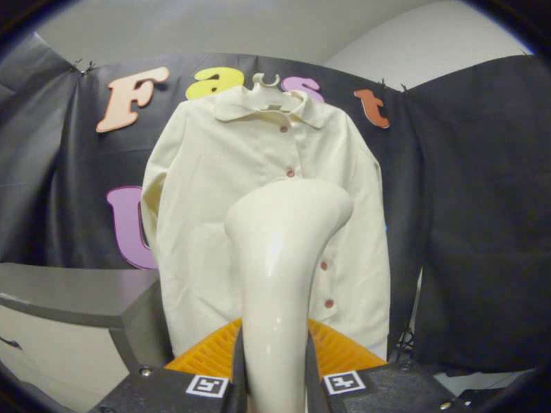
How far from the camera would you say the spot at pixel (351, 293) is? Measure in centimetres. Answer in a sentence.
The spot at pixel (351, 293) has a depth from the camera of 35.5 cm.

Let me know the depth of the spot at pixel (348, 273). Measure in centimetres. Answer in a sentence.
The distance between the camera and the spot at pixel (348, 273) comes out to 36.8 cm.

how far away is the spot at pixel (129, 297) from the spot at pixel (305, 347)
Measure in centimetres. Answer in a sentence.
The segment joining the spot at pixel (305, 347) and the spot at pixel (129, 297) has a length of 20.9 cm.

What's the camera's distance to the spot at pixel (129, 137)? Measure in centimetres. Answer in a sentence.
The range from the camera to the spot at pixel (129, 137) is 61.7 cm.

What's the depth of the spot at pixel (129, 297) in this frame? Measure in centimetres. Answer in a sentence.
The depth of the spot at pixel (129, 297) is 19.7 cm.

